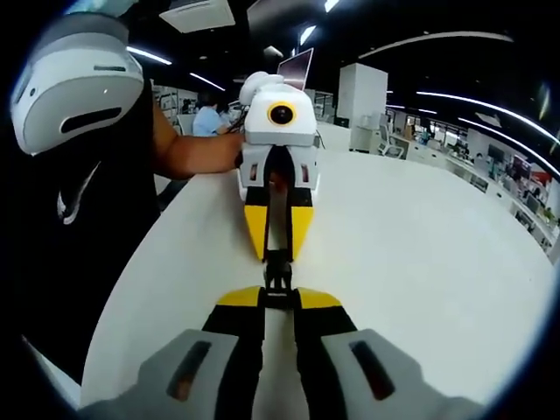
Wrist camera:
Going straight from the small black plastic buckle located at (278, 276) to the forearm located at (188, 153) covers 311 millimeters.
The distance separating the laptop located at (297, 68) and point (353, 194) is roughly 679 millimeters.
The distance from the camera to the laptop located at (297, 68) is 638 millimeters.
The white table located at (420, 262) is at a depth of 152 millimeters.
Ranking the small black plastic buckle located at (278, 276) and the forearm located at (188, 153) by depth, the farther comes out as the forearm.
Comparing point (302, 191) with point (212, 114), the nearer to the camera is point (302, 191).
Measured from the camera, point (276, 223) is 214 millimeters away.
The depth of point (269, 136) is 160 millimeters.
